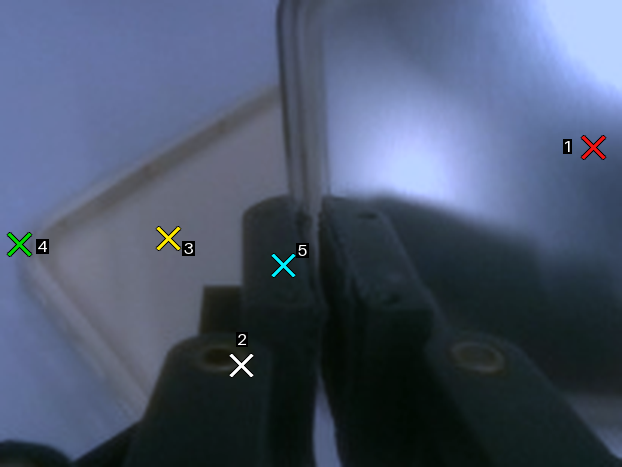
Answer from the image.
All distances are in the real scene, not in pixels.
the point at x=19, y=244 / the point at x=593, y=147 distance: 15.6 cm
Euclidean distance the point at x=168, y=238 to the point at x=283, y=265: 12.1 cm
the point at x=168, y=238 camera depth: 20.1 cm
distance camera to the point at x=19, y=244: 18.9 cm
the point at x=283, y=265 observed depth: 8.7 cm
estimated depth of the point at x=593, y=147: 10.0 cm
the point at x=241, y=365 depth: 6.9 cm
